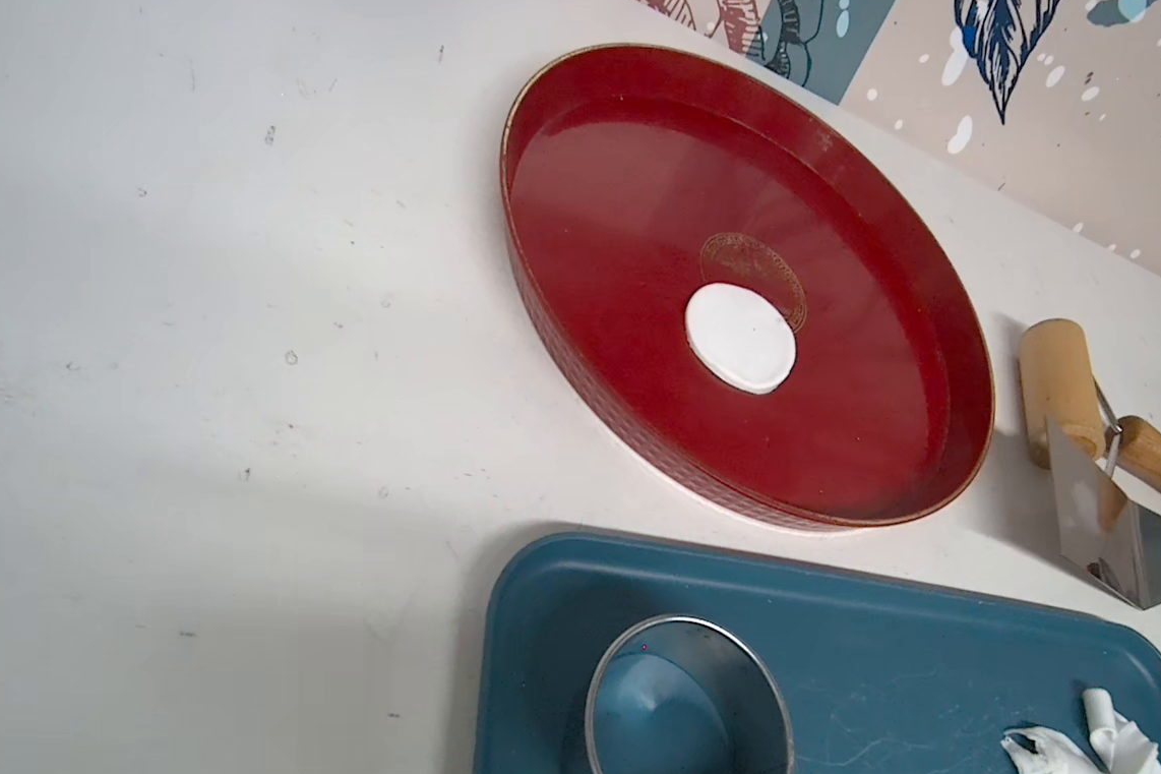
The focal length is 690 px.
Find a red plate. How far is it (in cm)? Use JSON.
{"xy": [672, 180], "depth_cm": 39.9}
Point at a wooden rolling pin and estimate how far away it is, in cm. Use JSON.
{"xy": [1058, 379], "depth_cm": 42.7}
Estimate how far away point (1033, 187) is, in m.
0.617
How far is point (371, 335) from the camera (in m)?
0.273
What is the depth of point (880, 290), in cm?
44.2
